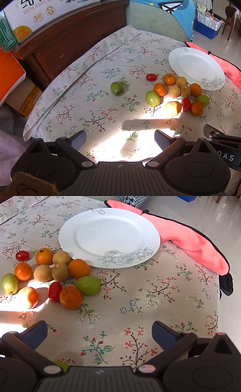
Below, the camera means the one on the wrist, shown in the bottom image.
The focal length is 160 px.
* **camera range to the pink fleece cloth seen at (188, 238) (cm):** 31.7
* **more distant of the plate seen at (108, 225) / the spot at (135, 311):** plate seen at (108, 225)
* **farther of the spot at (151, 267) and the spot at (83, 390):** spot at (151, 267)
* **measured distance the plate seen at (108, 225) to the pink fleece cloth seen at (188, 238) (cm):** 18.2
* **d(the spot at (151, 267), the spot at (83, 390)) (cm):** 27.2
* **depth at the spot at (58, 220) (cm):** 34.2
